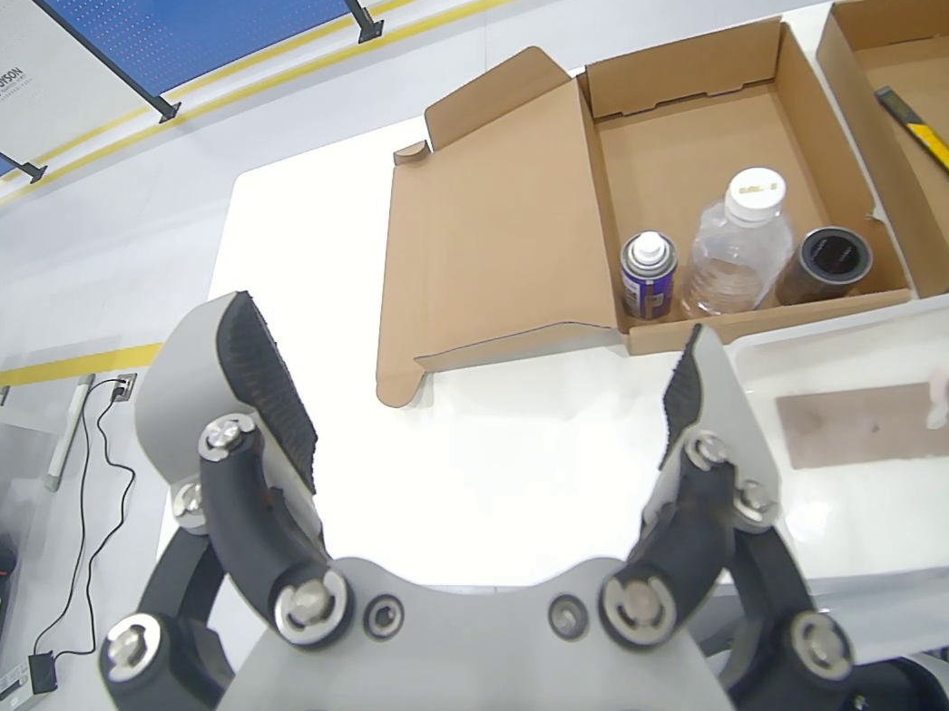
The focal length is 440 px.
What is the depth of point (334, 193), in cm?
63.0
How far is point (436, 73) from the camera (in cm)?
196.1
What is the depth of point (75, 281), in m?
2.16
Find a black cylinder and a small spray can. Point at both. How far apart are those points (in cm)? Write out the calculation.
Black cylinder: pixel (830, 262), depth ≈ 33.8 cm
Small spray can: pixel (649, 258), depth ≈ 34.0 cm
Offset across the image ≈ 14.8 cm
Depth offset = 34.0 - 33.8 = 0.2 cm
Straight-line distance = √(offset across the image² + depth offset²) = √(14.8² + 0.2²) = 14.8 cm
